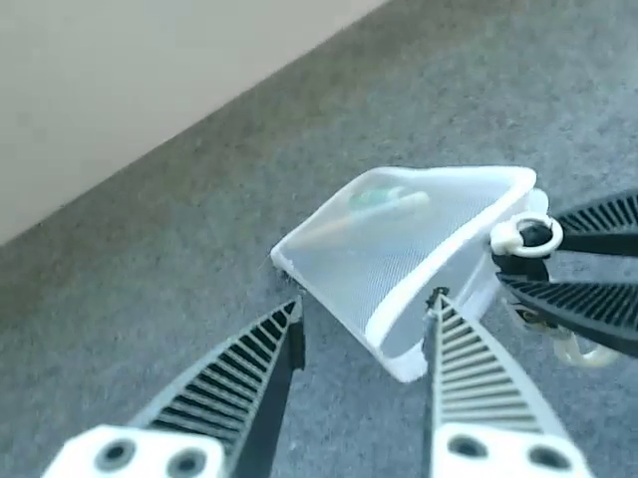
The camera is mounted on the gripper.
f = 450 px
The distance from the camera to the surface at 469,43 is 0.46 m.
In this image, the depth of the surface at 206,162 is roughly 0.51 m.
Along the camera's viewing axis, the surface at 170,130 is 0.53 m out.
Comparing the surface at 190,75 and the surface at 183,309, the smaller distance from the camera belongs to the surface at 183,309.
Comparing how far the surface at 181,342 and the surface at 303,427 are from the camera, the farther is the surface at 181,342.
